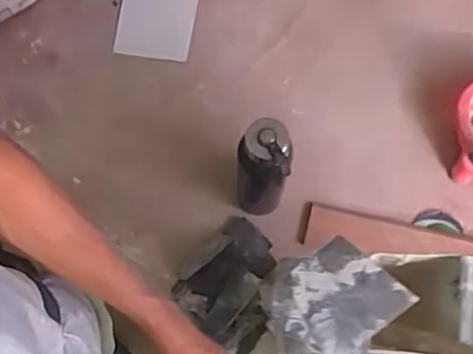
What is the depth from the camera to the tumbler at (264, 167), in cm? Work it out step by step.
Edges: (264, 118), (264, 215)
Real size parallel to the image plane ≈ 15.9 cm
Apparent size = 215 - 118 = 97 px
Focal length ≈ 580 px
Depth = focal length · real size / apparent size = 580 · 15.9 / 97 = 95.1 cm
